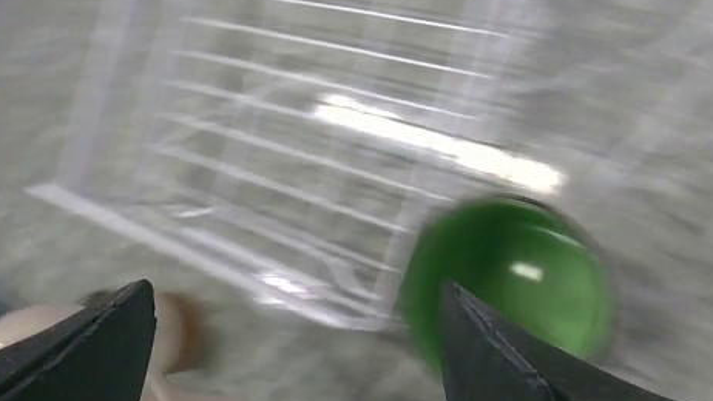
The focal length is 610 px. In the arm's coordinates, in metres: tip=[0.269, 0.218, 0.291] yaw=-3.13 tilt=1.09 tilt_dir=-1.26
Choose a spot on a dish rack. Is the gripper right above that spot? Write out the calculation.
Dish rack: at (314, 22)
Where the gripper would land: (518, 298)
Offset right in the picture ≈ -0.152 m
Offset up in the picture ≈ 0.222 m
Picture right, in the arm's axes = (cos(yaw), sin(yaw)) = (cos(-3.13), sin(-3.13)) = (-1.000, -0.012)
Picture up, in the arm's axes = (-sin(yaw), cos(yaw)) = (0.012, -1.000)
Move = offset right × picture right + offset up × picture up = -0.152 × (-1.000, -0.012) + 0.222 × (0.012, -1.000) = (0.155, -0.220) m
New position = tip + move = (0.269, 0.218) + (0.155, -0.220) = (0.424, -0.002) m
Length of the move = √(0.155² + (-0.220)²) = 0.269 m
Lined up (within 0.02 m)? 0.269 ≥ 0.02, so no
